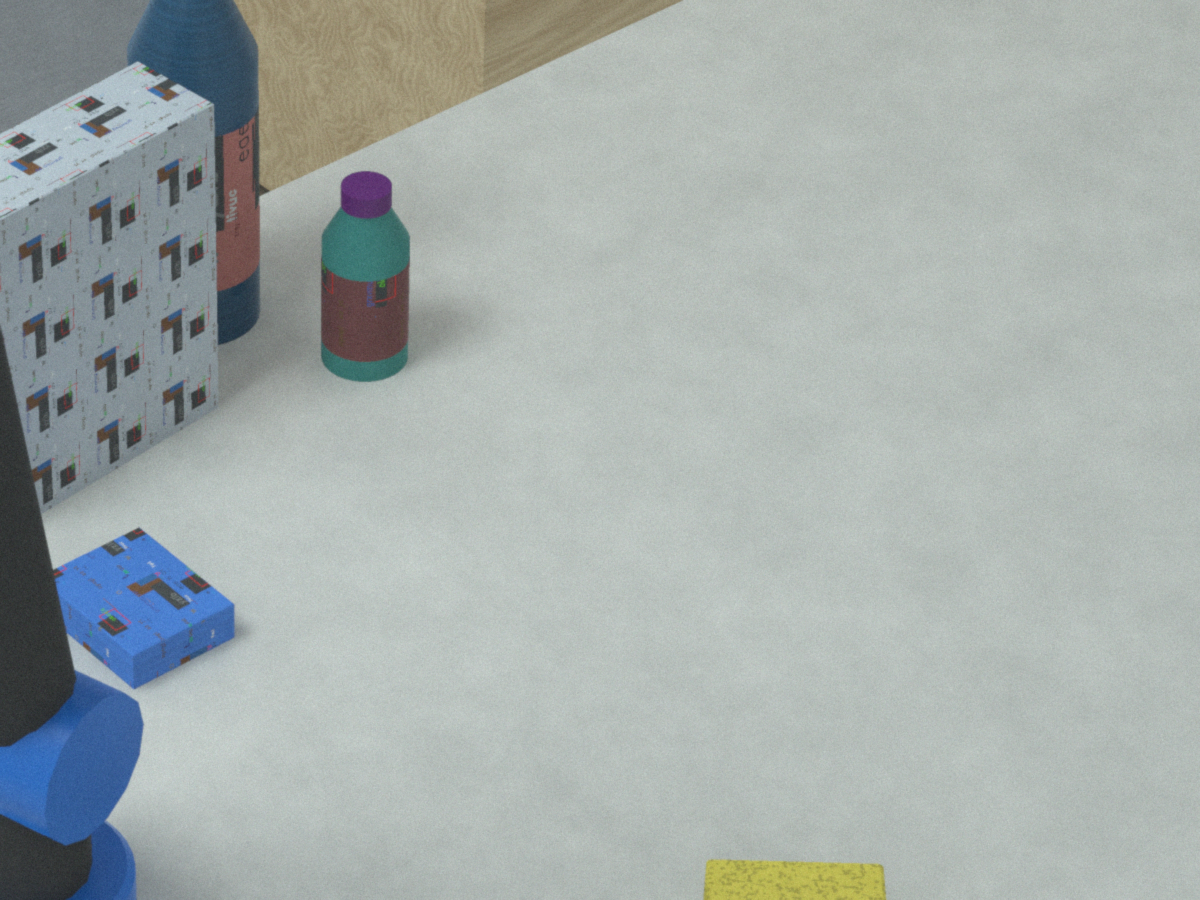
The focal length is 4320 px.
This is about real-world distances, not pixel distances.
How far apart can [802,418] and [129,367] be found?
401 mm

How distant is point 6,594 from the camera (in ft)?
6.589

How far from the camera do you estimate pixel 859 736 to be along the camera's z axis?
2.337 metres

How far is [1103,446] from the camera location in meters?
2.549

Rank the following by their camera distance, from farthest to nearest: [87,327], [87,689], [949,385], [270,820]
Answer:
[949,385], [87,327], [270,820], [87,689]

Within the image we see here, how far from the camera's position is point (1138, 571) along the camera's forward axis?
245.9 centimetres

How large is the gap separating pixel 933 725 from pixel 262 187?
1.629m

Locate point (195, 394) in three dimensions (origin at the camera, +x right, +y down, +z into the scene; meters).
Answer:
(-0.236, -0.032, 2.518)

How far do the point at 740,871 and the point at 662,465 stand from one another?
38.0 cm

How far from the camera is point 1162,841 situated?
2282mm

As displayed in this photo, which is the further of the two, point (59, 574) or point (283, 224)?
point (283, 224)

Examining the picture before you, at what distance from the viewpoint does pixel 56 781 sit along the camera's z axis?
2.080 m

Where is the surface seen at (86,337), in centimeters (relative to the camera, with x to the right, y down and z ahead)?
(-28.7, -6.3, 241.6)

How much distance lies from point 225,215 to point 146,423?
136 millimetres

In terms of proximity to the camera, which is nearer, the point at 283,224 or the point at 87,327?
the point at 87,327

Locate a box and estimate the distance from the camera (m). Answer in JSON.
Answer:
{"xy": [141, 608], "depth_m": 2.356}

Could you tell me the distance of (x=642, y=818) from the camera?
227.9 centimetres

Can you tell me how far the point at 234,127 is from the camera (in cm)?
250.2
